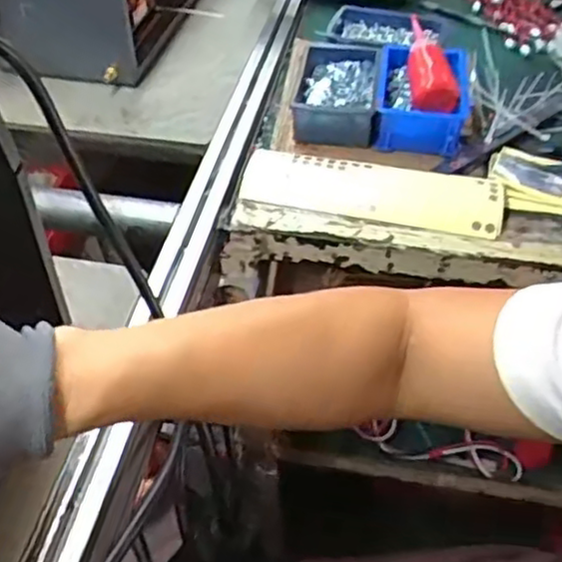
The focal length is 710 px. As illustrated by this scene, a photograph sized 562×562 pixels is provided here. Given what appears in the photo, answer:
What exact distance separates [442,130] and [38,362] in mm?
564

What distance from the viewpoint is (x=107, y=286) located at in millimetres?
673

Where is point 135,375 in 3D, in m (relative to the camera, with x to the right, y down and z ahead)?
(-0.070, 0.046, 0.340)

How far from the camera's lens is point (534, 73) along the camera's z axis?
940 mm

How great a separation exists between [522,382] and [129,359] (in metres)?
0.186

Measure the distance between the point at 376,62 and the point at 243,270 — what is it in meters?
0.311

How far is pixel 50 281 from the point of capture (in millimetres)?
578

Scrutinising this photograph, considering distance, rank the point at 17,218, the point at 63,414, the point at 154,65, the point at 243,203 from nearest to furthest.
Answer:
the point at 63,414 < the point at 17,218 < the point at 243,203 < the point at 154,65

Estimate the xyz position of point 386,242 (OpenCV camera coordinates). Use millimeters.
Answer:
(103, -38, 693)

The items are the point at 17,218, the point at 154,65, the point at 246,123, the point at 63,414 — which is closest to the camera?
the point at 63,414

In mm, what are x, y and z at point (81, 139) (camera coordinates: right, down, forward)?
(-247, -175, 867)

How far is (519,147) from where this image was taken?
0.804m

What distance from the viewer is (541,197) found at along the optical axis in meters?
0.744

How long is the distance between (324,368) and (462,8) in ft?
2.777

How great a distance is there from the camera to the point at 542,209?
736mm

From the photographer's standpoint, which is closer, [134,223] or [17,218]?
[17,218]

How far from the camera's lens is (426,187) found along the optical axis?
740 millimetres

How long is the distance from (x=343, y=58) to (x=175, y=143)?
0.230 meters

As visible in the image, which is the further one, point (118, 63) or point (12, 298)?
point (118, 63)

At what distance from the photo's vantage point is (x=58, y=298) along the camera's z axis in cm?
59.6

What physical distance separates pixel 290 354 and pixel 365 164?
431 millimetres

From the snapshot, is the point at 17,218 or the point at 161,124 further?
the point at 161,124

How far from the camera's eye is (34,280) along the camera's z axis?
22.84 inches
